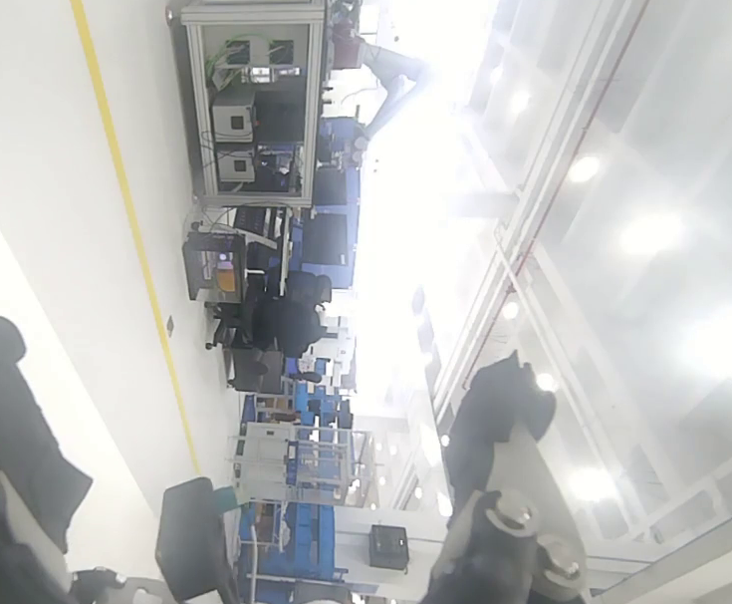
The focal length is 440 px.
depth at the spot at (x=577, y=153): 5.9 meters
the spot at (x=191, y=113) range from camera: 3.0 meters
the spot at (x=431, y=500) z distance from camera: 6.1 meters
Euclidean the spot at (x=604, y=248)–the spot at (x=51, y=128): 5.3 meters
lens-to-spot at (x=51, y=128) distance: 1.4 meters
